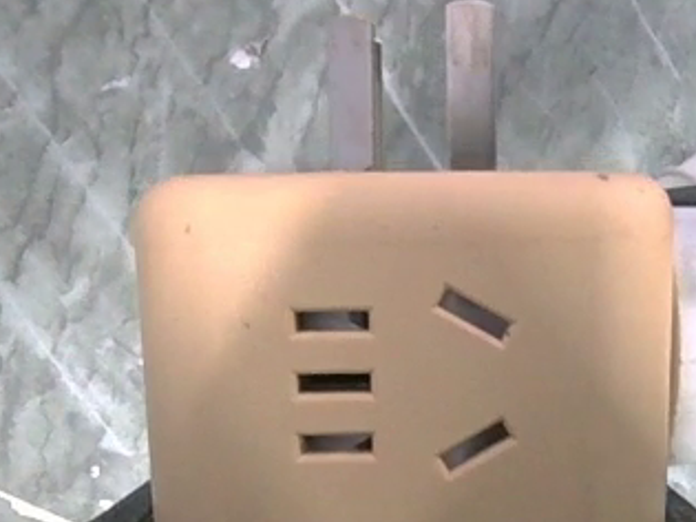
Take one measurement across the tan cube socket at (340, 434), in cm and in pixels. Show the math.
Actual size ≈ 5.5 cm
Edges: (152, 438), (669, 429)
Size in the image = √((669 - 152)² + (438 - 429)²) = 517 px
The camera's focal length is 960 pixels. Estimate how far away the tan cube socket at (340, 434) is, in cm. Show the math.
Depth = focal length × actual size / size in the image = 960 × 5.5 / 517 = 10.2 cm
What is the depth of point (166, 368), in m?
0.100
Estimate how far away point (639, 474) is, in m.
0.102
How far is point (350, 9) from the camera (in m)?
0.233
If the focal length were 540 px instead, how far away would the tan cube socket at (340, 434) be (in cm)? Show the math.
Depth = focal length × actual size / size in the image = 540 × 5.5 / 517 = 5.7 cm
